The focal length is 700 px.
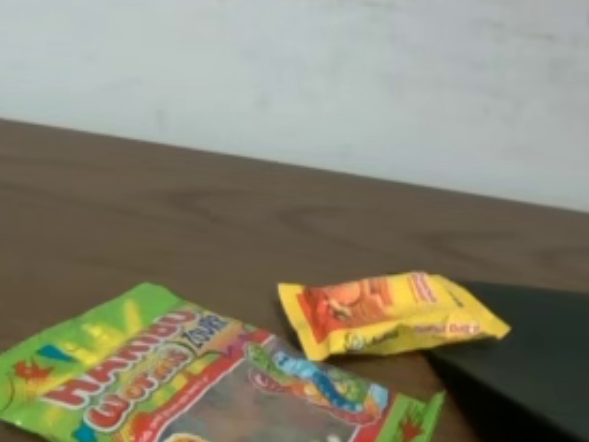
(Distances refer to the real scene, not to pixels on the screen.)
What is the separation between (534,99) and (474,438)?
0.338 meters

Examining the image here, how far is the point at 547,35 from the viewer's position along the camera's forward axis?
1.903ft

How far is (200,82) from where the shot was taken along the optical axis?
58.8 centimetres

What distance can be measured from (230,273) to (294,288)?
0.056m

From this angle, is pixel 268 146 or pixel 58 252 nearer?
pixel 58 252

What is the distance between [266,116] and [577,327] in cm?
29.3

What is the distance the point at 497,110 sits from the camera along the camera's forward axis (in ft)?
1.995

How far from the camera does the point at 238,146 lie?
24.25 inches

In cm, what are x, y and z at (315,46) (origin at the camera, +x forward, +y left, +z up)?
(57.7, -1.5, 14.1)

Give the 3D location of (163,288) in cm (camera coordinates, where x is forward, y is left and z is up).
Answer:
(41.9, 8.1, -4.1)

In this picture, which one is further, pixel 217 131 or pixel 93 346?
pixel 217 131

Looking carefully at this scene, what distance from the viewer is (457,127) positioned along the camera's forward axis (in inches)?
24.18

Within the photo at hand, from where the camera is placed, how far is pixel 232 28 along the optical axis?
56.8cm

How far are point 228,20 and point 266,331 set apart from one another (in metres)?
0.290

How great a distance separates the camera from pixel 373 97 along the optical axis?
599 mm

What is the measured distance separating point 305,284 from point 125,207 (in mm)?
146

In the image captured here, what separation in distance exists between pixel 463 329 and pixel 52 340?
0.749ft

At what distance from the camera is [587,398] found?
348mm

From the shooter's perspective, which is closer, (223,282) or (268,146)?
(223,282)

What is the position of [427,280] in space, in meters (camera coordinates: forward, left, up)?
(0.429, -0.078, -0.036)

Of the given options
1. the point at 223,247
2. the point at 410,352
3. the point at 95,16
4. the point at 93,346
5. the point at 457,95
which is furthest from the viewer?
the point at 457,95

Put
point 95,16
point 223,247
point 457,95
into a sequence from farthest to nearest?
point 457,95, point 95,16, point 223,247

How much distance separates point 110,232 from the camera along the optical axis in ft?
1.520
